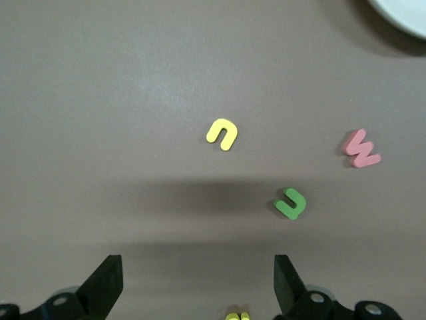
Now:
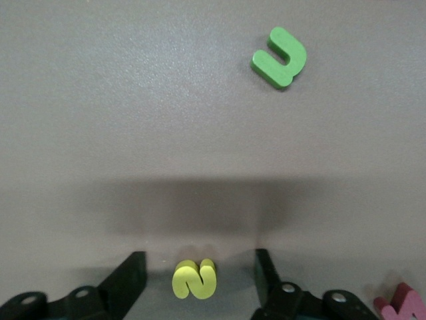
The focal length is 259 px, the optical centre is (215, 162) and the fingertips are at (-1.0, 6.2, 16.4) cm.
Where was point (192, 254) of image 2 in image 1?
[235, 309]
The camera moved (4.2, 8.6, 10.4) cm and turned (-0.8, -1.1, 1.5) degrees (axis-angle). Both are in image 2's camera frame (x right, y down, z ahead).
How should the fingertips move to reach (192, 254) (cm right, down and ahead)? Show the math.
Same point in image 1: (235, 309)
Lens distortion: small
Corrected for the turn = (235, 309) rotated by (0.8, 1.1, -1.5) degrees = (244, 304)
Parallax in x = 244 − 192 = 52 px
Pixels from centre = 244 − 215 = 29 px
Depth = (focal length × move right − pixels from centre × move ahead) / parallax = (259 × 4.2 − 29 × 10.4) / 52 = (1087.8 − 301.6) / 52 = 786.2 / 52 = 15.1 cm
Right of the camera = (x − centre x) × depth / focal length = (192 − 215) × 15.1 / 259 = -1.3 cm
Down from the camera = (y − centre y) × depth / focal length = (254 − 162) × 15.1 / 259 = 5.4 cm
From the fingertips = (right, down, depth) − fingertips = (-1.3, 5.4, 15.1) − (-1.0, 6.2, 16.4) = (-0.3, -0.8, -1.3) cm
If I closed now, would that point be between the fingertips? yes
